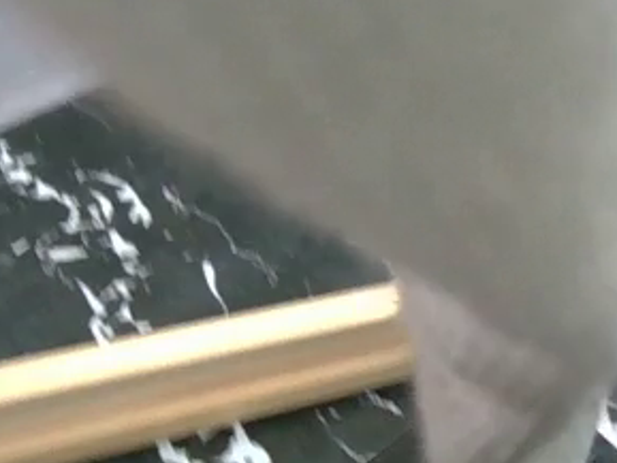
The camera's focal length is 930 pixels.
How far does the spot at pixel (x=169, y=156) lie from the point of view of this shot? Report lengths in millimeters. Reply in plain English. The depth is 421 millimeters.
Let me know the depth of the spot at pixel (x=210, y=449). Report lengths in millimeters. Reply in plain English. Close to 319 millimeters.
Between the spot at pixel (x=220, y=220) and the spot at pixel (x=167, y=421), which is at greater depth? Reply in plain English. The spot at pixel (x=220, y=220), I'd say.
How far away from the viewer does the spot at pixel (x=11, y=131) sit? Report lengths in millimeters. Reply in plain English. About 430 millimeters.
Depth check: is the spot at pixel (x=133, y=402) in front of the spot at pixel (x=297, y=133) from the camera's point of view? Nope.
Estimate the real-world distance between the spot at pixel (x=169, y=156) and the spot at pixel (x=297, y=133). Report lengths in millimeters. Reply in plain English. I'd say 350 millimeters.
